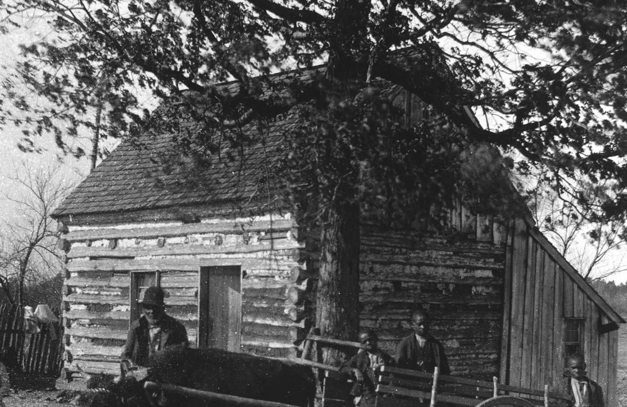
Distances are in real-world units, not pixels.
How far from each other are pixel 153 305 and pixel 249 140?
2.85m

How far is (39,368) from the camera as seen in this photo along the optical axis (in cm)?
1945

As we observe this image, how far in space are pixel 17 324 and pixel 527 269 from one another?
12.6m

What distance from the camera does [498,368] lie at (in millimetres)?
15505

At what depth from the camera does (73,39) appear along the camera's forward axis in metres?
9.80

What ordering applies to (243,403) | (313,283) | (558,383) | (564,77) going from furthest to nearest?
(558,383) > (313,283) > (564,77) > (243,403)

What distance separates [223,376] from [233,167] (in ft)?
23.5

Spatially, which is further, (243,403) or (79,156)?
(79,156)

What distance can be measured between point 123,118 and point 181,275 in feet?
17.7

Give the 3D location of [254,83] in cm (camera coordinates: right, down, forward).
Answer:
(-76, -154, 1022)

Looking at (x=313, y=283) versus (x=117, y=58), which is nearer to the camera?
(x=117, y=58)

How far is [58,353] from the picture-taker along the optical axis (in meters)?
19.6

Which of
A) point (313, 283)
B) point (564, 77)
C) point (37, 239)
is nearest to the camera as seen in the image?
point (564, 77)

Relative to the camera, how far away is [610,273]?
30.0 m

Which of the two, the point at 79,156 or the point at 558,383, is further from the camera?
the point at 558,383

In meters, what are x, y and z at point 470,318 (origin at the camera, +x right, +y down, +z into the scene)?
(2.96, 2.18, 15.22)

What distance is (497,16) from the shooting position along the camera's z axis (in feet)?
31.2

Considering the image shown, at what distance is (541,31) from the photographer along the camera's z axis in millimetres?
9507

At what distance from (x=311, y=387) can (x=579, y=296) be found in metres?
10.1

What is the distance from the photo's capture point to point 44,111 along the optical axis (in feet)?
32.1

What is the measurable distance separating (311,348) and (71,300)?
9235 millimetres

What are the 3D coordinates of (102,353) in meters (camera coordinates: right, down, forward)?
(-4.31, 3.07, 16.13)

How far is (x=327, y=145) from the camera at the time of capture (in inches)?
368
